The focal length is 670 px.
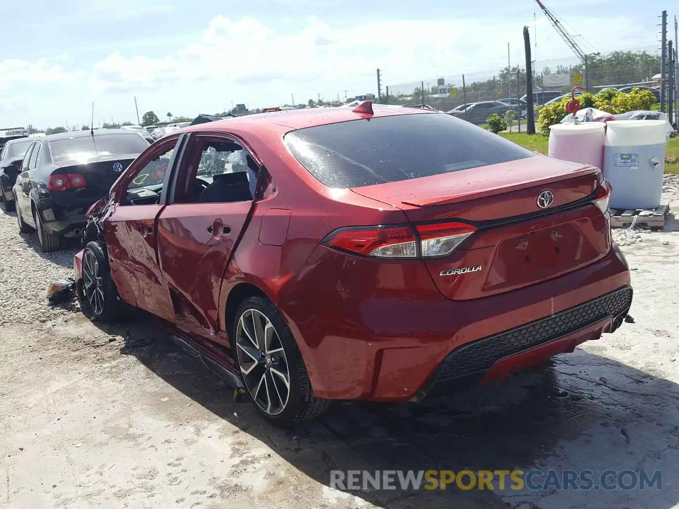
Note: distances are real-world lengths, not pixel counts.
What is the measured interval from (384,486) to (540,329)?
1010 millimetres

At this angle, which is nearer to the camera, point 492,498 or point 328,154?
point 492,498

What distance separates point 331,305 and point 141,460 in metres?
1.37

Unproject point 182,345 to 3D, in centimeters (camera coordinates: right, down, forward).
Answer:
(-110, 64, 469)

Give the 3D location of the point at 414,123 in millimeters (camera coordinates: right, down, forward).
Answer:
(448, -778, 3971)

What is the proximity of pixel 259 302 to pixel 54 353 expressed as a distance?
2.64 m

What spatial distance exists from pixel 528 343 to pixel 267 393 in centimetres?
141

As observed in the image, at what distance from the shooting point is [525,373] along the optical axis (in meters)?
4.06

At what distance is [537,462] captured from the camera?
308 centimetres

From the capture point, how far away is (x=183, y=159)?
14.3ft

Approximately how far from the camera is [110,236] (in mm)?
5277

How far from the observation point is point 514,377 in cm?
404

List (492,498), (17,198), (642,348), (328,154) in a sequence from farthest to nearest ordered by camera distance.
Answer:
(17,198) → (642,348) → (328,154) → (492,498)

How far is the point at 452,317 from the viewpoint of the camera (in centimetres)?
285

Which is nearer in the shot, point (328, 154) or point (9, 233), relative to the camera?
point (328, 154)

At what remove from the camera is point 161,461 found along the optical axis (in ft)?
11.2

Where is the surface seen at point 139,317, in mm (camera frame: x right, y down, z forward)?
(-1789, 567, 5973)

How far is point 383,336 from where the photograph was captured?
2883 millimetres

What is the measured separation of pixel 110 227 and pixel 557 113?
17.2 m

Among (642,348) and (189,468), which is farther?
(642,348)

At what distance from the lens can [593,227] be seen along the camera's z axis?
129 inches

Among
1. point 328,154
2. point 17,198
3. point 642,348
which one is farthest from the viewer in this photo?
point 17,198

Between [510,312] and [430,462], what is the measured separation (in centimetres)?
83
